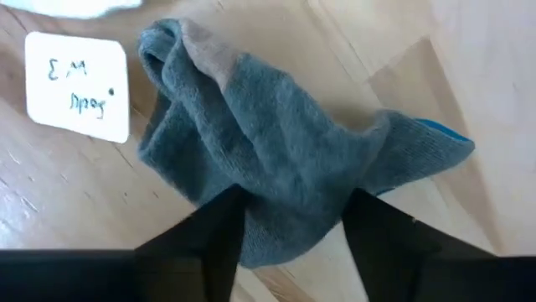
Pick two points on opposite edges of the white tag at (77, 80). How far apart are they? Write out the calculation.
True size ≈ 3.7 cm
Edges: (72, 130), (82, 37)
Size in pixels = sqrt((82 - 72)^2 + (130 - 37)^2) = 94 px
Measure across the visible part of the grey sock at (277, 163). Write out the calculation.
True size ≈ 6.5 cm
Edges: (242, 250), (307, 92)
Size in pixels = sqrt((307 - 242)^2 + (250 - 92)^2) = 171 px
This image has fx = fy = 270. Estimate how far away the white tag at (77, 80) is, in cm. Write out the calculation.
Distance from the camera = focal length * true size / size in pixels = 270 * 3.7 / 94 = 10.6 cm
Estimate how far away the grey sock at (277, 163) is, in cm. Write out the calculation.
Distance from the camera = focal length * true size / size in pixels = 270 * 6.5 / 171 = 10.3 cm
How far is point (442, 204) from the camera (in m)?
0.14
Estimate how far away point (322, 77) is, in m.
0.12
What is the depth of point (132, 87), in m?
0.12
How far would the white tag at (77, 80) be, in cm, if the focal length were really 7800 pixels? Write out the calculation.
Distance from the camera = focal length * true size / size in pixels = 7800 * 3.7 / 94 = 307.0 cm
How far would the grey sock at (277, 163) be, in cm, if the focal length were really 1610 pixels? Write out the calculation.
Distance from the camera = focal length * true size / size in pixels = 1610 * 6.5 / 171 = 61.2 cm
